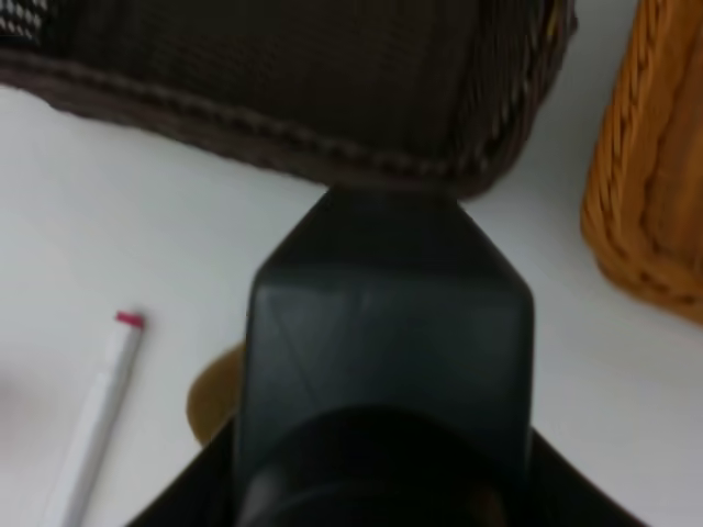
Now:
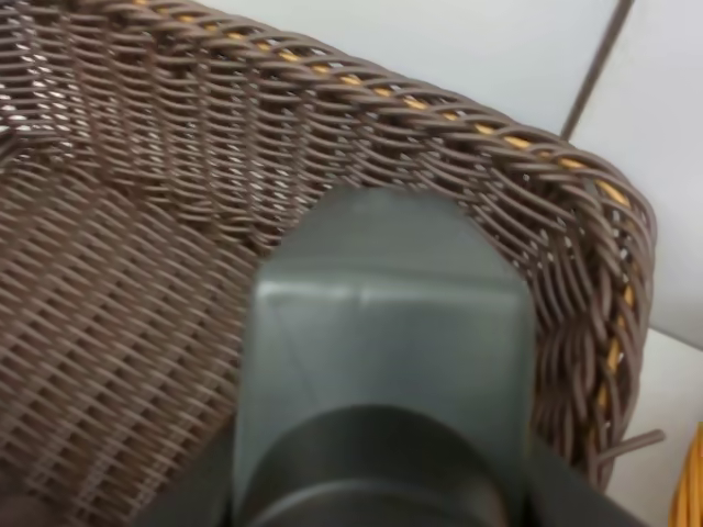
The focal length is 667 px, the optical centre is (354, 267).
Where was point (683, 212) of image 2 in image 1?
out of view
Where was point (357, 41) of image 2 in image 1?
out of view
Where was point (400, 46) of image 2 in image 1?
out of view
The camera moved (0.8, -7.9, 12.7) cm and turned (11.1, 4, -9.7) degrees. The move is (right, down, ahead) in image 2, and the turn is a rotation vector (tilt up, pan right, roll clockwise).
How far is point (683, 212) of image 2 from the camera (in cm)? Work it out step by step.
Same point in image 1: out of view, so can't triangulate
Depth ≈ 28.5 cm
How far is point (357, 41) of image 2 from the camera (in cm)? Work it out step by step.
Same point in image 1: out of view, so can't triangulate
Depth ≈ 33.3 cm
